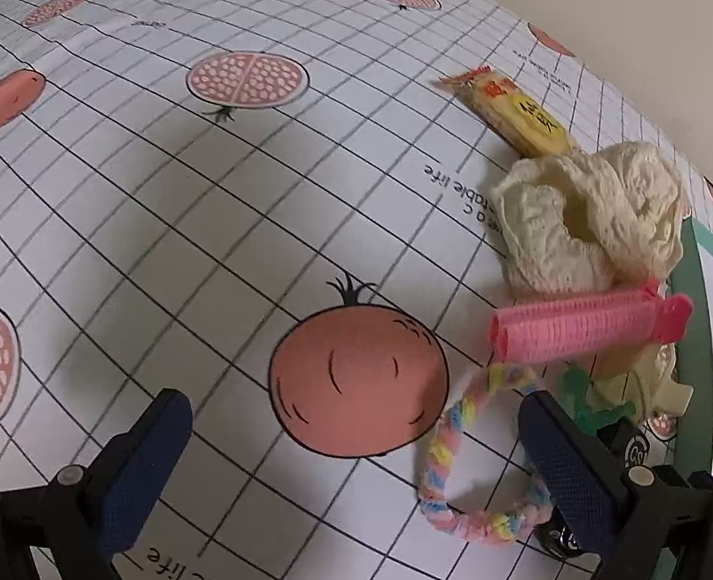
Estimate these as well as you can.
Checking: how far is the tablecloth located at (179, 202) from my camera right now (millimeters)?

155mm

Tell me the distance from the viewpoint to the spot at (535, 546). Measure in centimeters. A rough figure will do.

13cm

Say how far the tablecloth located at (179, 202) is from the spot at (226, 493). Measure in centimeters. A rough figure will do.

12cm

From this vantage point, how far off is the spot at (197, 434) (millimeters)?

122mm

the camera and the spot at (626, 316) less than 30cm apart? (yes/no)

yes

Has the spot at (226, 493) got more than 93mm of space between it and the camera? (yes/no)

yes

